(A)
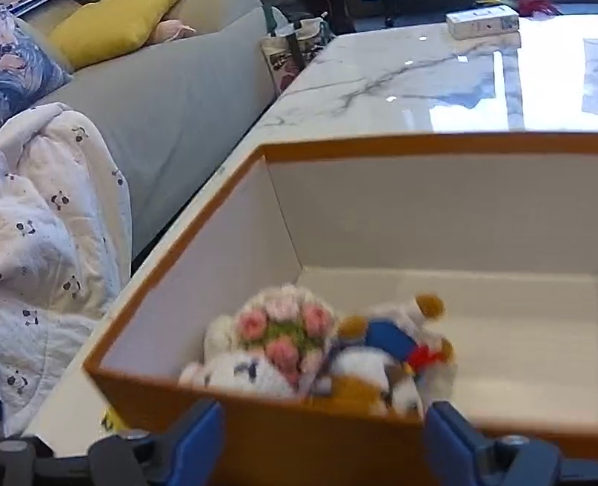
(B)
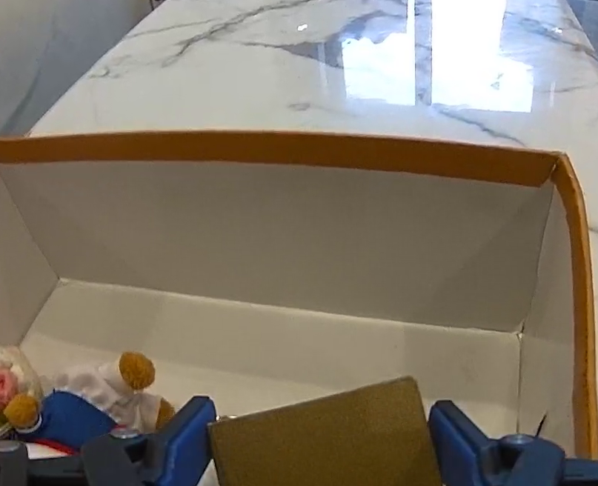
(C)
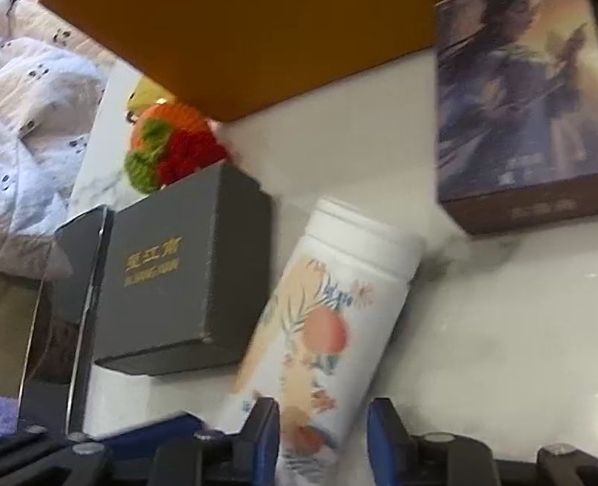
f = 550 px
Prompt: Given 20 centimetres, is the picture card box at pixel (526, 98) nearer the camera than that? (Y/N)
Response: Y

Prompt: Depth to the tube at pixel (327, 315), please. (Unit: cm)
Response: 15.5 centimetres

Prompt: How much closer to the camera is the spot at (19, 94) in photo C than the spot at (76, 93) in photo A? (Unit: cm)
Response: 50.0 centimetres

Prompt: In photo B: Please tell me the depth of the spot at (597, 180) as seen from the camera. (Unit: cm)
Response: 35.6 centimetres

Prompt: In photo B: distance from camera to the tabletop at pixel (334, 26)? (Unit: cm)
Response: 60.4 centimetres

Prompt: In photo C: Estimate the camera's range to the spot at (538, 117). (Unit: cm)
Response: 14.5 centimetres

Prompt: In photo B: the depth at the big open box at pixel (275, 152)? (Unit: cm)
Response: 22.9 centimetres

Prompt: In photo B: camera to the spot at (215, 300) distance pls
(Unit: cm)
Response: 31.3 centimetres

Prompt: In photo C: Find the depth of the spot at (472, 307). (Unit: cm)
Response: 16.2 centimetres

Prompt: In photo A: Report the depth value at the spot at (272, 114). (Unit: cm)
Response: 77.6 centimetres

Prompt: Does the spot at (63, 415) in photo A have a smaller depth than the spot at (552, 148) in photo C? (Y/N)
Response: N

